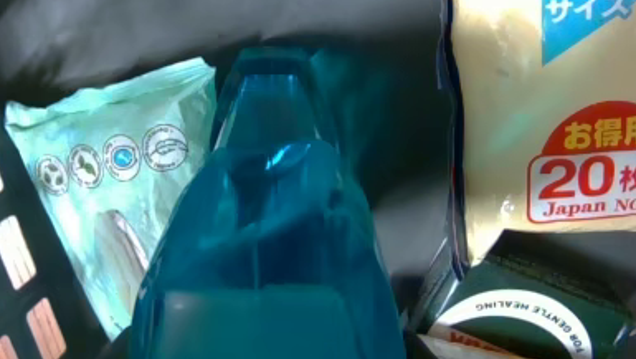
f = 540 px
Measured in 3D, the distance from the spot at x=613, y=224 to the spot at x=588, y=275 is 0.041m.
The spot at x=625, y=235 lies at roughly 0.192m from the camera.
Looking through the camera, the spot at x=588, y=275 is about 0.197m away.
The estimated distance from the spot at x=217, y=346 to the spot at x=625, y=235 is 0.172m.
